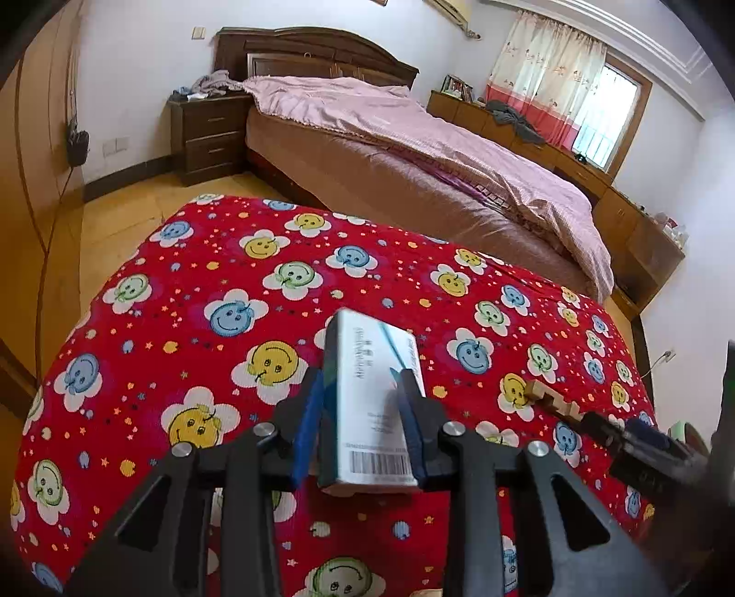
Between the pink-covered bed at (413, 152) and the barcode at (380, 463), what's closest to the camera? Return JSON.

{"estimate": "barcode"}

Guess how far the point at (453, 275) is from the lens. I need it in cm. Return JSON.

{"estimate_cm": 24.4}

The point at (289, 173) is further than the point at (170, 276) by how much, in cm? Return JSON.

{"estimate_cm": 106.0}

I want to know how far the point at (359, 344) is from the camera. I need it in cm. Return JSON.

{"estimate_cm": 13.3}

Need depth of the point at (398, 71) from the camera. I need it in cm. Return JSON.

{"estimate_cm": 207.0}

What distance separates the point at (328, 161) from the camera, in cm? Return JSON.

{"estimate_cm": 103.6}

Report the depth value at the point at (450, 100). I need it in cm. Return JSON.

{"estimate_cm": 261.9}

